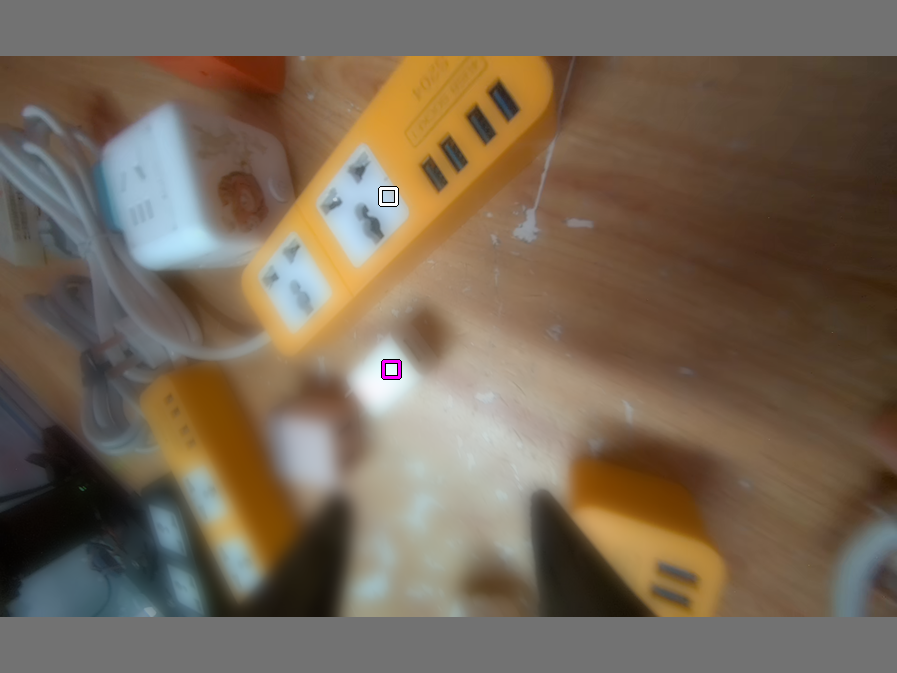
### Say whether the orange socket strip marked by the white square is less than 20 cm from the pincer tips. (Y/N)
Y

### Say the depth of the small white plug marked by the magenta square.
~14.3 cm

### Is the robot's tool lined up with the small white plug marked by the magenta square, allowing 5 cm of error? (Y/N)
Y

